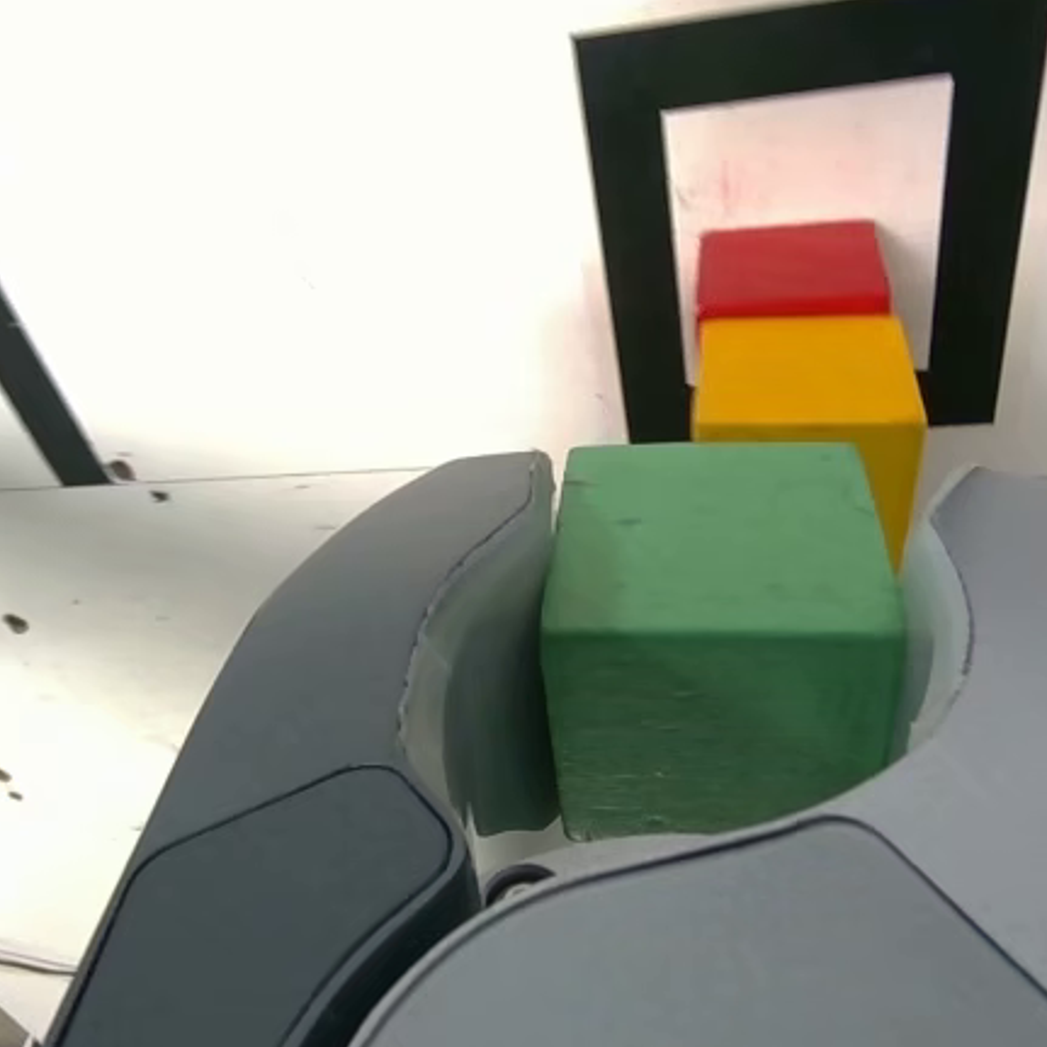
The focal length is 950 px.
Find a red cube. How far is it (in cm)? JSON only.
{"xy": [790, 273], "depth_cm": 20.3}
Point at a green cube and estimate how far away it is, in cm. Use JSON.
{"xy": [725, 637], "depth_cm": 9.9}
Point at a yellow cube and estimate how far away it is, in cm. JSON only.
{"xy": [810, 380], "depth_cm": 17.4}
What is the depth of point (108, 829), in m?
0.45
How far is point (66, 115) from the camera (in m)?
0.23
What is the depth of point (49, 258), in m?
0.26
